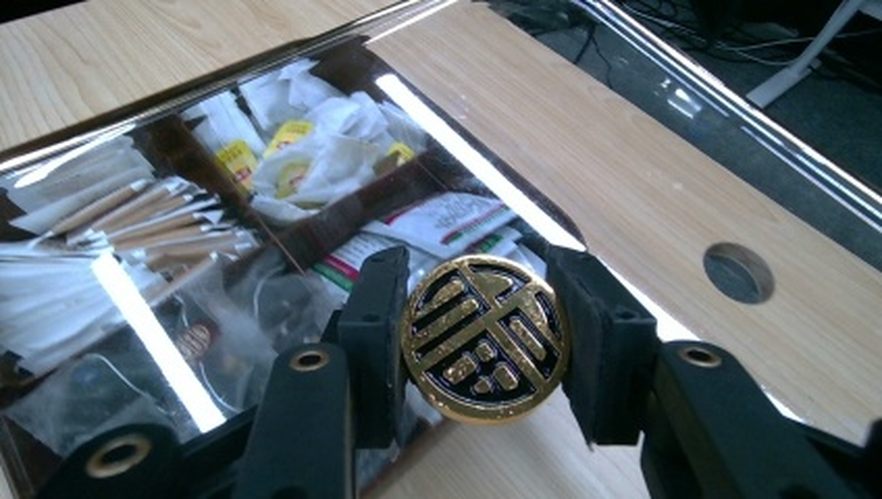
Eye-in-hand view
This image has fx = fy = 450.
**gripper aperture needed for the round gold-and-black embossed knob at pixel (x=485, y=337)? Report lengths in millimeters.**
Best guess: 32mm.

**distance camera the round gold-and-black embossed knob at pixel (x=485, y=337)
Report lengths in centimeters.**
I'd estimate 8.8cm.

